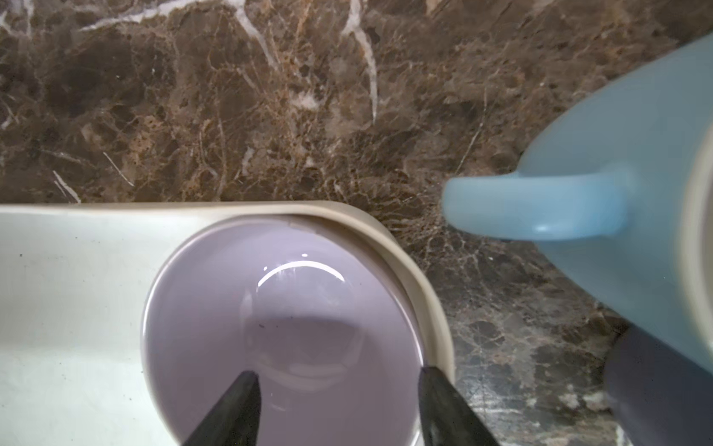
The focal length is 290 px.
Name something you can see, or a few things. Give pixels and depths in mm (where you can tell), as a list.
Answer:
- round lavender ceramic bowl (285,313): 146 mm
- dark marble worktop (197,78): 160 mm
- white shallow plastic bin (20,304): 193 mm
- light blue mug (618,113)

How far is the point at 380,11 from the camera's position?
0.482 ft

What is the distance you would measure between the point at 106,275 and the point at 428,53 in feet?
0.775

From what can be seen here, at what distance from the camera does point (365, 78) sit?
0.500 ft

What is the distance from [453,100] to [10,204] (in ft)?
0.964

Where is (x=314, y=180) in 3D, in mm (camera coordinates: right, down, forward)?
(-24, -23, 163)

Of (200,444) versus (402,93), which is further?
(402,93)

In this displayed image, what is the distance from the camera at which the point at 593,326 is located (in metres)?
0.162

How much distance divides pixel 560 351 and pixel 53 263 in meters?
0.324

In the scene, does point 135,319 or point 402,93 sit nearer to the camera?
point 402,93

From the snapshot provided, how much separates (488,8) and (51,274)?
0.308 m

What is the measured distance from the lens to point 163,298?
110 millimetres

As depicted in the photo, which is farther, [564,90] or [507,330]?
[507,330]

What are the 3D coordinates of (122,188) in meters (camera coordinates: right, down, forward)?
(-0.150, -0.021, 0.175)

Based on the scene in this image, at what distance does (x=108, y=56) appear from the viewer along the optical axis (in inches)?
6.40

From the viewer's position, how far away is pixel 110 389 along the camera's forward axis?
195 mm

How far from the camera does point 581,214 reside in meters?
0.064

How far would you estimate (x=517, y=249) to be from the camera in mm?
159
